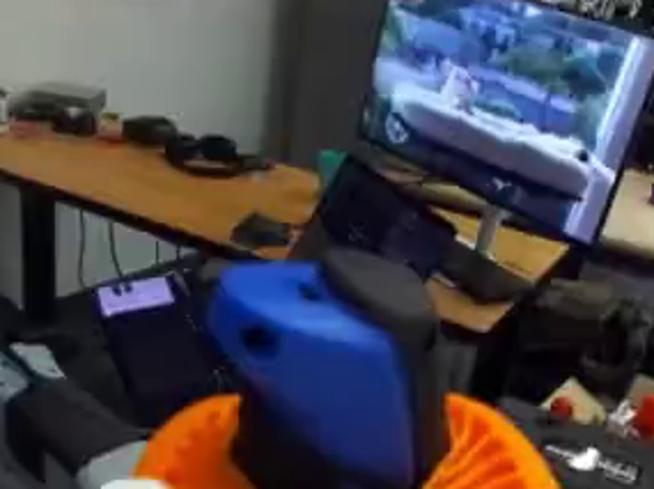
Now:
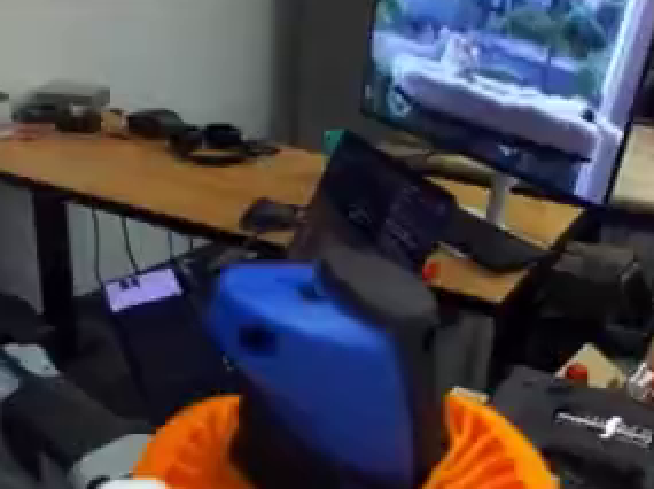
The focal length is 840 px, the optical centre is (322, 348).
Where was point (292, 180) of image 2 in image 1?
[284, 197]
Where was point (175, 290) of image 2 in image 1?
[168, 298]
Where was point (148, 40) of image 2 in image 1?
[148, 48]
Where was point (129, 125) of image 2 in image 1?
[125, 130]
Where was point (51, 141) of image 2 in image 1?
[45, 140]
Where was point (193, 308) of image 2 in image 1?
[186, 316]
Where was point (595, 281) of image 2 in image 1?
[576, 317]
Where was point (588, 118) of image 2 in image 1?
[582, 158]
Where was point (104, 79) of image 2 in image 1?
[101, 82]
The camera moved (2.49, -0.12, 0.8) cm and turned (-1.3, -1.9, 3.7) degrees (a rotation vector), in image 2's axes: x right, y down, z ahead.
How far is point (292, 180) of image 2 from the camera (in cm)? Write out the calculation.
Match in image 1: (284, 197)
Lens distortion: small
With the camera's turn undone = (284, 197) rotated by (1.3, 1.9, -3.7) degrees = (301, 179)
Disparity in x = 301 - 292 = 9 px, too small to triangulate
Depth by eye ≈ 202.1 cm
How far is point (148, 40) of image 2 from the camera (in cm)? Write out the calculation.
Match in image 1: (148, 48)
Lens distortion: small
With the camera's turn undone = (148, 48) rotated by (1.3, 1.9, -3.7) degrees = (156, 39)
Disparity in x = 156 - 148 = 8 px, too small to triangulate
Depth by eye ≈ 299.0 cm
